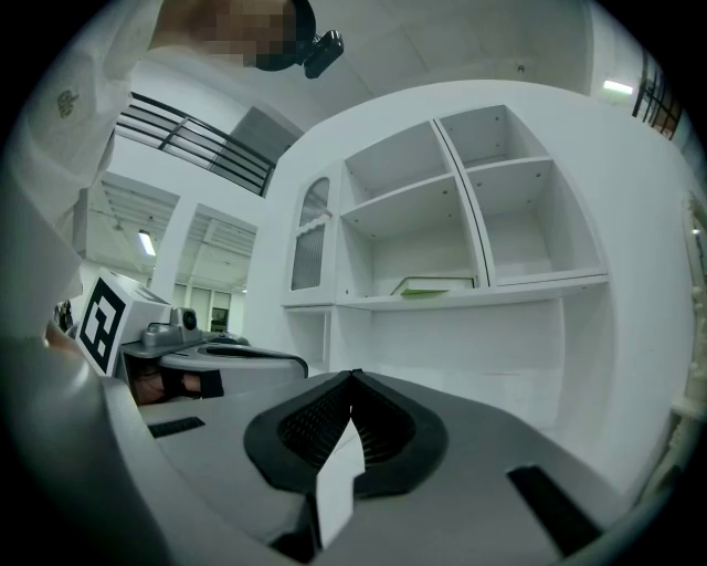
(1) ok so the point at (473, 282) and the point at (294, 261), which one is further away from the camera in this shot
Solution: the point at (294, 261)
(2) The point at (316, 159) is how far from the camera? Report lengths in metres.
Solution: 1.380 metres
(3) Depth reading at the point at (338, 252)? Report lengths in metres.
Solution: 0.558 metres
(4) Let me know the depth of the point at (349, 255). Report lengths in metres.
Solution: 0.609 metres
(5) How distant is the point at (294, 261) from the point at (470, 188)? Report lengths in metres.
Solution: 0.668 metres
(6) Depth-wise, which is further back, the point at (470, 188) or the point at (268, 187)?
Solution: the point at (268, 187)
